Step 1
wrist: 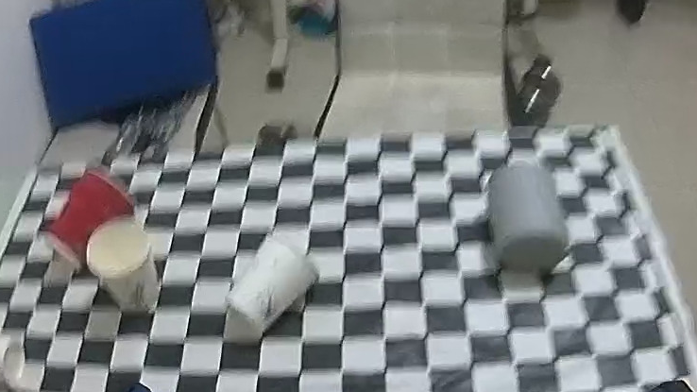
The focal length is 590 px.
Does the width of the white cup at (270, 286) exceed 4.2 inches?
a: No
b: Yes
a
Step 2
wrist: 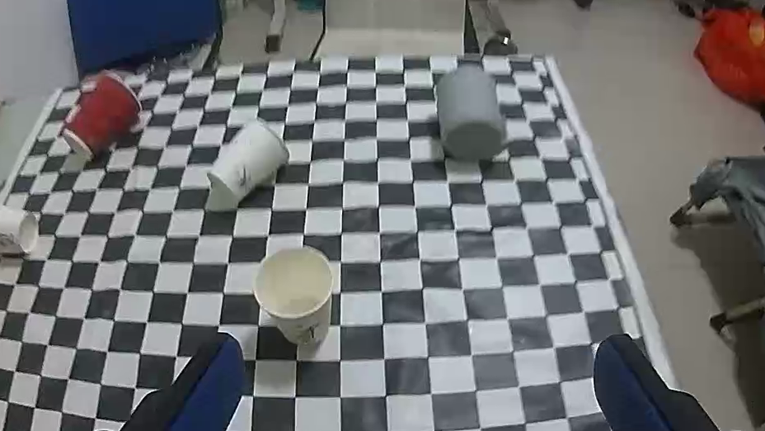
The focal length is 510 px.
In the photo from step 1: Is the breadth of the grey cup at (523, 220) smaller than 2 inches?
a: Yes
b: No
b
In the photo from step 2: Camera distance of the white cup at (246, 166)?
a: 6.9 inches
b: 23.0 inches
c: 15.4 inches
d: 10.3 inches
b
